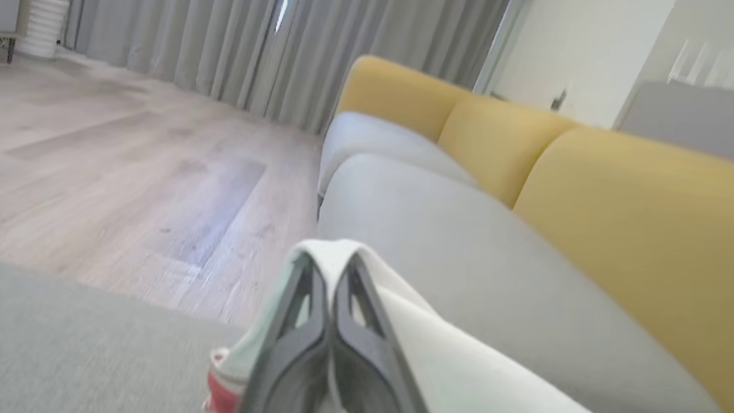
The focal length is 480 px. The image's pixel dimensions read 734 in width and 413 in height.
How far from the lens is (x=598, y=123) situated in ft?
6.408

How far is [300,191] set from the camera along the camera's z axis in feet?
6.968

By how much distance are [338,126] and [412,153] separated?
1.883ft

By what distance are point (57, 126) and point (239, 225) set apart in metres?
0.893

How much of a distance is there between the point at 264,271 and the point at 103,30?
2.925 meters

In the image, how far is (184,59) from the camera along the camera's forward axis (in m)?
3.417

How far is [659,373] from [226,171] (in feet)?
5.594

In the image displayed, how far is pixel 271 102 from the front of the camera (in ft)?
11.682

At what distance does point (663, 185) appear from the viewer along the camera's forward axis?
42.43 inches

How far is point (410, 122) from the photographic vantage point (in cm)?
280.9

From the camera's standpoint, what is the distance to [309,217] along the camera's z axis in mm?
1847

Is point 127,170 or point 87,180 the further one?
point 127,170

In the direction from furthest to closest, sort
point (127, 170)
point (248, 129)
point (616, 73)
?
1. point (248, 129)
2. point (616, 73)
3. point (127, 170)

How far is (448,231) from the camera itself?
0.955m

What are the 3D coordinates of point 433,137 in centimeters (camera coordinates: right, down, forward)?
(37.8, -39.2, 281.3)

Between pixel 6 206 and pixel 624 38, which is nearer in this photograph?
pixel 6 206

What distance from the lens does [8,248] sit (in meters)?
0.958

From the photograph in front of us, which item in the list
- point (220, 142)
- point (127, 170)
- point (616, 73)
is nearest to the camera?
point (127, 170)

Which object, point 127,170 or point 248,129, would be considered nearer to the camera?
point 127,170

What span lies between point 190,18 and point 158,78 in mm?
490

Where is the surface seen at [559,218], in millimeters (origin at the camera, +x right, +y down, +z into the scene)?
(538, 35, 1400)

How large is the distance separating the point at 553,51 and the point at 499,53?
82.8 cm

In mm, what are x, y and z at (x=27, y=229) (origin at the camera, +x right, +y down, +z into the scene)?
(-797, 52, 1057)
